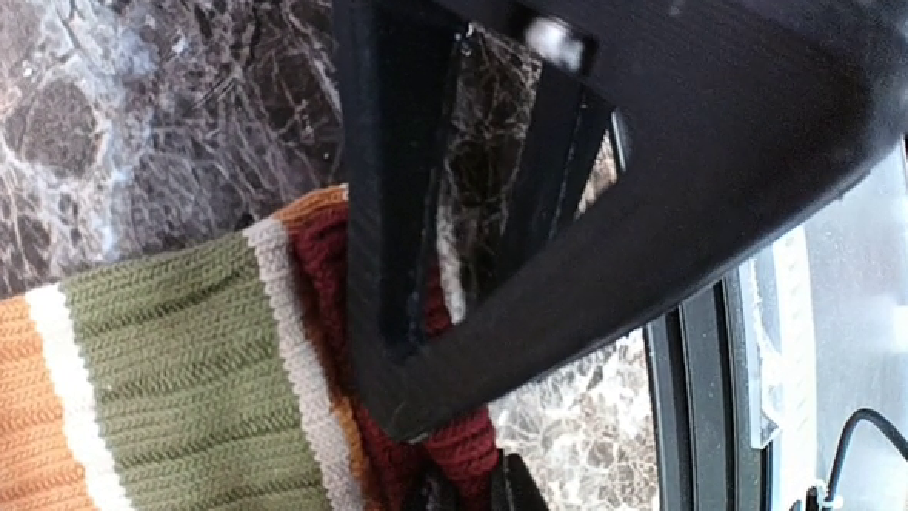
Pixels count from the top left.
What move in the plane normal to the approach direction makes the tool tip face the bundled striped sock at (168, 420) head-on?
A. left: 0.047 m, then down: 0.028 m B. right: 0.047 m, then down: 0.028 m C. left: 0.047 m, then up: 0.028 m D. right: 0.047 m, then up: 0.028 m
C
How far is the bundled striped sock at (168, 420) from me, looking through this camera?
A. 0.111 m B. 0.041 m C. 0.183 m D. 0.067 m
D
